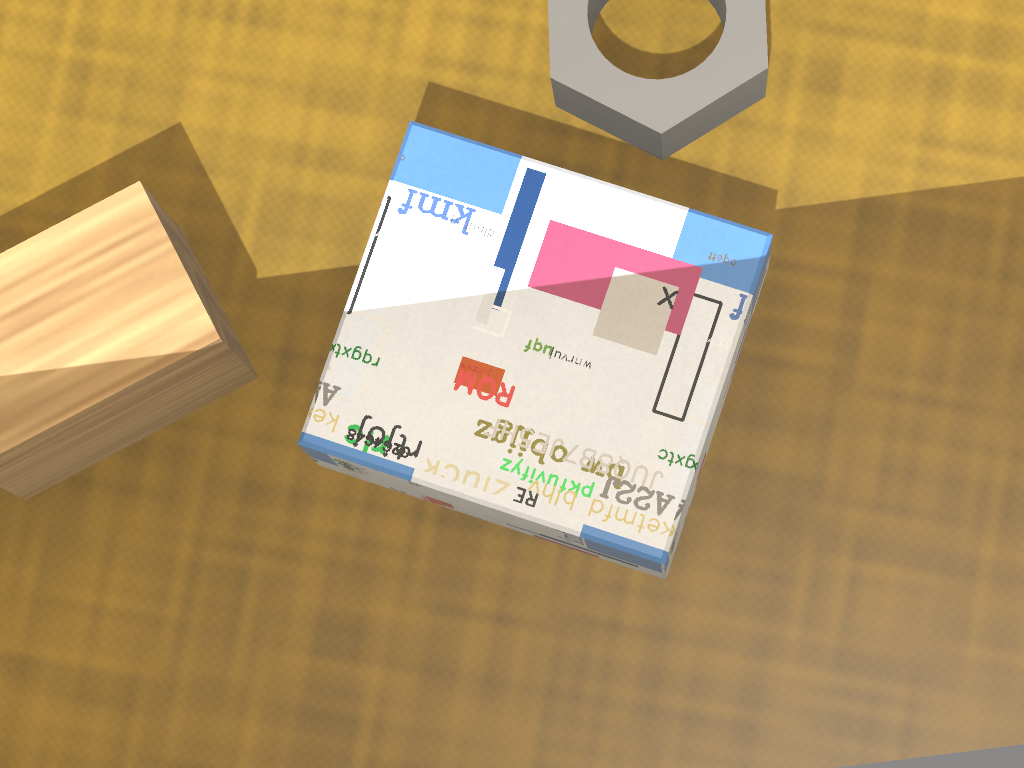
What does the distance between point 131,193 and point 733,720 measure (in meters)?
0.14

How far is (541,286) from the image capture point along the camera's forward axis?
0.48 metres

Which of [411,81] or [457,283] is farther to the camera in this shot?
[411,81]

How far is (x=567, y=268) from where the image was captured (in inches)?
18.96

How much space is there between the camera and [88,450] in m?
0.50

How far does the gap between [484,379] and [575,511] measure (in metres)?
0.03

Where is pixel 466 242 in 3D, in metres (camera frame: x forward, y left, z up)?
(0.483, 0.008, 0.024)

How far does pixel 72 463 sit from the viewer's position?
0.50 metres

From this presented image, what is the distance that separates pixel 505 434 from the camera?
1.567ft

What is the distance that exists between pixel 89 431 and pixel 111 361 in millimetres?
20

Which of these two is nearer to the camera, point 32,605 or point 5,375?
point 5,375

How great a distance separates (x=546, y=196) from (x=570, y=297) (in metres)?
0.02

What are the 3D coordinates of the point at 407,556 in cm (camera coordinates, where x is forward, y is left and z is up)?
(50.6, 1.9, -3.1)

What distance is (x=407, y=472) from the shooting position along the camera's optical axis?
0.48 meters

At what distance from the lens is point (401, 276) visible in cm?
48.3

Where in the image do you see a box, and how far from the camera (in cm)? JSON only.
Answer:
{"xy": [537, 348], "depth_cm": 48.0}

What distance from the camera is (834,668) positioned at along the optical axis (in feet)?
1.64
